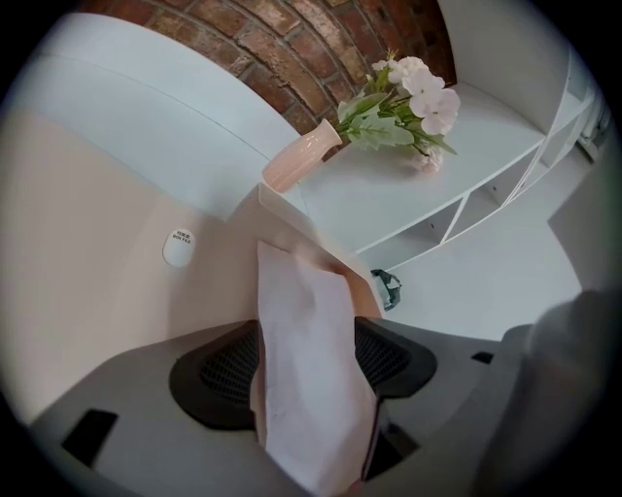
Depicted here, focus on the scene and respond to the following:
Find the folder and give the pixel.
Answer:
(87, 253)

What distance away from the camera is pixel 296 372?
0.346ft

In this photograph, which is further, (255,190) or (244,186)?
(244,186)

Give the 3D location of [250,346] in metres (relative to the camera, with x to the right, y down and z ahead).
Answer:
(-0.037, 0.061, 0.077)

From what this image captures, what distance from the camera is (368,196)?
0.220 meters

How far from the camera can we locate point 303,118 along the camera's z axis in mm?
272

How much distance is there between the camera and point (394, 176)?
200 mm

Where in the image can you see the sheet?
(309, 330)

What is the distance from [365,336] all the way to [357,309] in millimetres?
134

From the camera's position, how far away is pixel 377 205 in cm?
20.8

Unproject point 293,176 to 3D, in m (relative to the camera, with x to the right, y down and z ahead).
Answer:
(-0.025, -0.114, 0.215)

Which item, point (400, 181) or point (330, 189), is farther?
point (330, 189)

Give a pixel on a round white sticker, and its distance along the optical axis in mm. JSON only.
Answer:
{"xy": [179, 247], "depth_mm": 81}

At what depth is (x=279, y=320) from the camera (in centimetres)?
11.7

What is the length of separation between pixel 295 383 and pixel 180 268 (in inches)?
5.06

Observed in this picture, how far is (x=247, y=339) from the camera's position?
0.246ft

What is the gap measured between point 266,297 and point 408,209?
21.0 centimetres

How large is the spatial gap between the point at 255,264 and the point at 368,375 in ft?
0.395

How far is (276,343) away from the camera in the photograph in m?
0.107

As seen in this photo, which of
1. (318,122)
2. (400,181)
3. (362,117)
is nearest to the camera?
(362,117)
